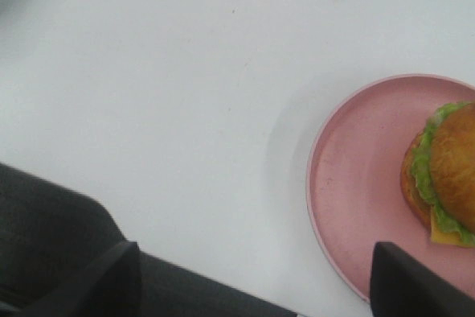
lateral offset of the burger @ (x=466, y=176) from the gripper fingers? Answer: Around 12.4 cm right.
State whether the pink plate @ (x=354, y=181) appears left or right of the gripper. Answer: I'm going with right.
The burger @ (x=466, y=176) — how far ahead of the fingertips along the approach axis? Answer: I'd say 11.3 cm.
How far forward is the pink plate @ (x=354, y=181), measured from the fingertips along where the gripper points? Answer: The pink plate @ (x=354, y=181) is 20.5 cm ahead.
